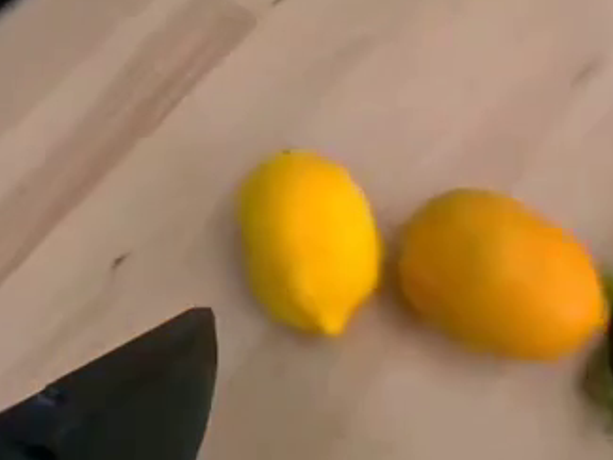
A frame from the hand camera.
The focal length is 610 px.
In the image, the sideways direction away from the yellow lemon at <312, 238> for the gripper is right.
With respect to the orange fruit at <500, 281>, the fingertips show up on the left side of the frame.
